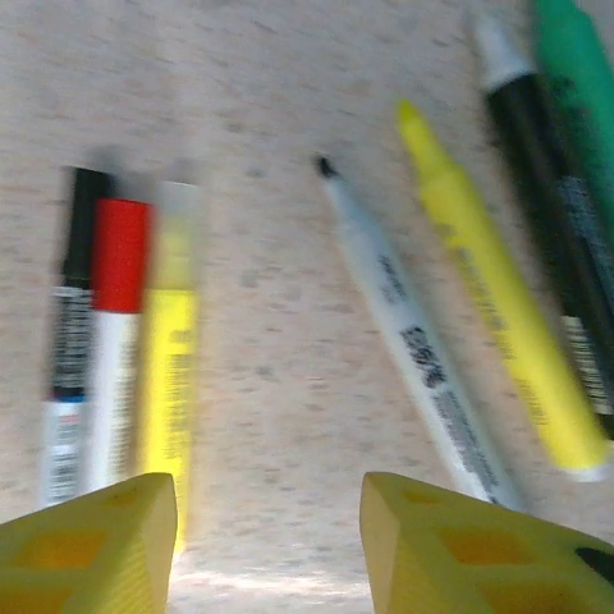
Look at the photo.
Q1. Reading the picture like a line of English text, which of the white pen at x=461, y=438 or the black marker at x=560, y=211 would you reach last?
A1. the black marker

Q2. If the arms must not cross, with one working from the image's left and the other from its right, which object goes to the right arm, the black marker at x=560, y=211 or the white pen at x=461, y=438?
A2. the black marker

Q3. Coming at the yellow highlighter at x=558, y=403 from the side nearest the gripper: is that from the right or left in the image?
A3. left

